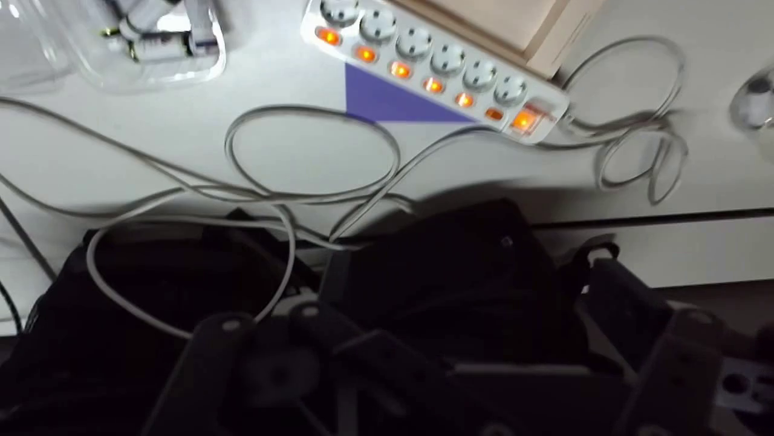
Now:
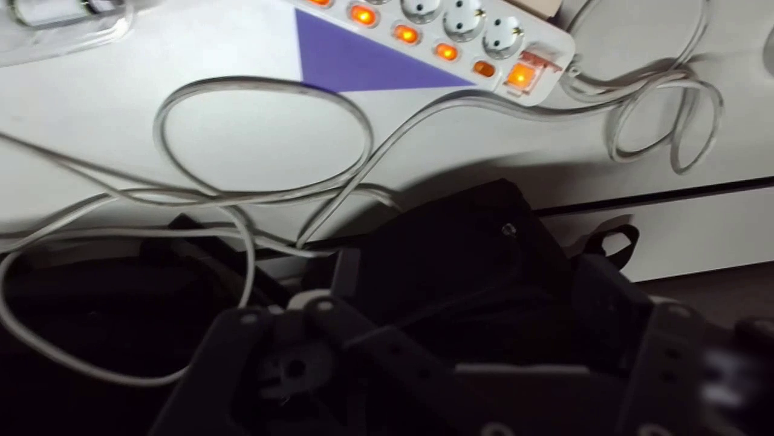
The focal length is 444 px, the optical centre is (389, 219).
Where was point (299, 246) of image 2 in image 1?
[331, 240]
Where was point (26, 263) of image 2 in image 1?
[110, 239]
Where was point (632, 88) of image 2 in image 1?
[616, 133]
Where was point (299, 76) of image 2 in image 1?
[344, 108]
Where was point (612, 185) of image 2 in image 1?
[598, 208]
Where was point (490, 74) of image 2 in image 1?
[499, 117]
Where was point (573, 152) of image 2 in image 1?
[565, 180]
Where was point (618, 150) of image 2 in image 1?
[604, 181]
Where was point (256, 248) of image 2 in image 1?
[296, 239]
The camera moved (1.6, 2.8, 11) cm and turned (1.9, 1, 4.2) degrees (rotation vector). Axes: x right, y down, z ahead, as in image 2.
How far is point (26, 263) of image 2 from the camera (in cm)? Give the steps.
In image 1: (110, 239)
Lens distortion: small
Without the rotation = (110, 239) rotated by (-1.9, -1, -4.2) degrees = (101, 275)
Shift in x = 101 − 26 = 75 px
Pixels from centre = 101 − 389 = -288 px
Depth = (focal length × move right − pixels from centre × move ahead) ÷ shift = (444 × 1.6 − (-288) × 11) ÷ 75 = (710.4 − (-3168)) ÷ 75 = 3878.4 ÷ 75 = 51.7 cm
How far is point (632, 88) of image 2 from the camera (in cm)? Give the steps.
In image 1: (616, 133)
Lens distortion: small
Without the rotation = (616, 133) rotated by (-1.9, -1, -4.2) degrees = (599, 133)
Shift in y = 133 − 88 = 45 px
Pixels from centre = 133 − 219 = -86 px
Depth = (focal length × move down − pixels from centre × move ahead) ÷ shift = (444 × 2.8 − (-86) × 11) ÷ 45 = (1243.2 − (-946)) ÷ 45 = 2189.2 ÷ 45 = 48.6 cm
